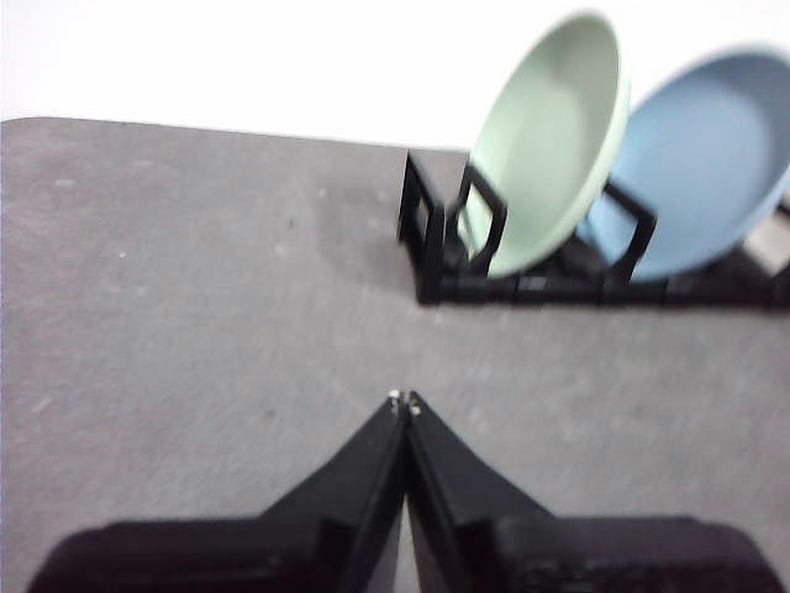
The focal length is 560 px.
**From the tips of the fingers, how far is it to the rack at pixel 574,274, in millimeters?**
Approximately 357 millimeters

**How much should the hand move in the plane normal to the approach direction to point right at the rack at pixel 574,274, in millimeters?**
139 millimeters to the right, then 71 millimeters down

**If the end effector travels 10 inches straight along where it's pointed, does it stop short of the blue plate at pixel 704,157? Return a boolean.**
True

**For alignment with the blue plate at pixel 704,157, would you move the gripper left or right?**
Right

